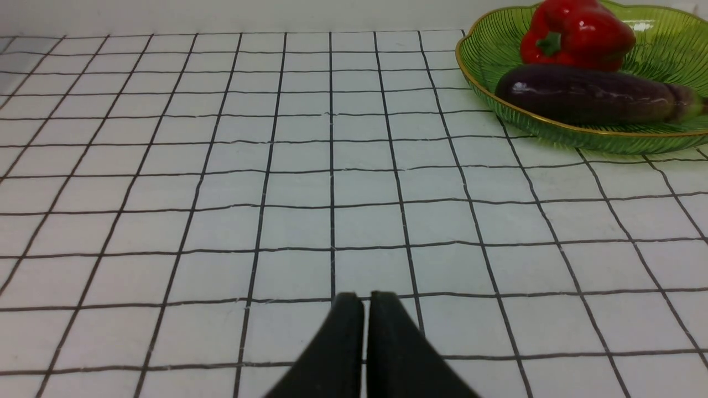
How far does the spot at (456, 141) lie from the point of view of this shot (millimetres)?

~421 mm

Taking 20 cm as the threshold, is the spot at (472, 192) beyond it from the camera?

Yes

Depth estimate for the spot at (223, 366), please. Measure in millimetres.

~255 mm

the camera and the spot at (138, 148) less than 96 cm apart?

Yes

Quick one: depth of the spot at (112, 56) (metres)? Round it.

~0.52 m

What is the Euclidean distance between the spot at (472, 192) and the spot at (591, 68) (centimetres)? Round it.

~18 cm

